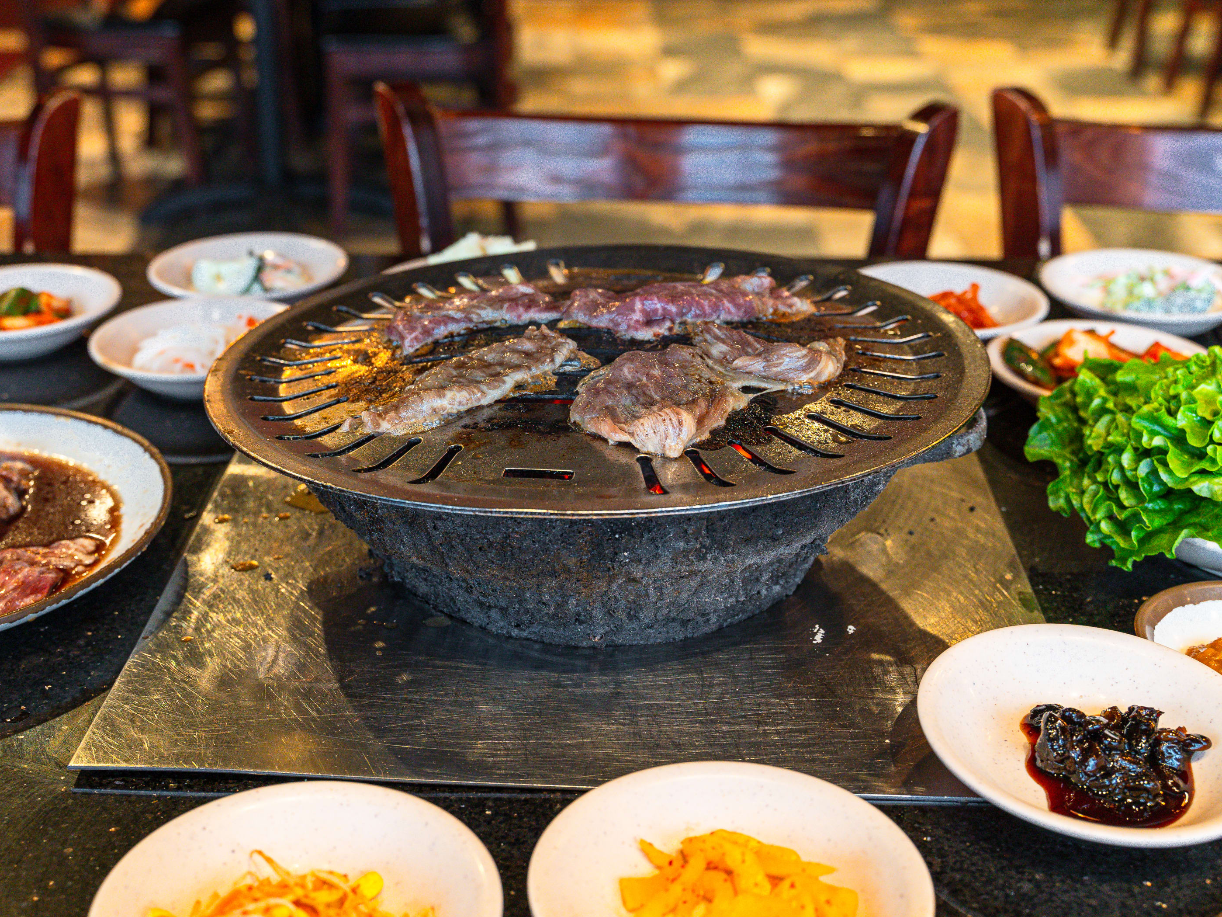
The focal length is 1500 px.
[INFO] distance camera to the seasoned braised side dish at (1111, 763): 514 mm.
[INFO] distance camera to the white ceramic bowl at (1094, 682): 549 mm.
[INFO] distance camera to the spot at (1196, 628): 583 mm.
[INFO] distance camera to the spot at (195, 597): 629 mm.
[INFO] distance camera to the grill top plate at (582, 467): 545 mm.
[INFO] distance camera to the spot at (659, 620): 604 mm.
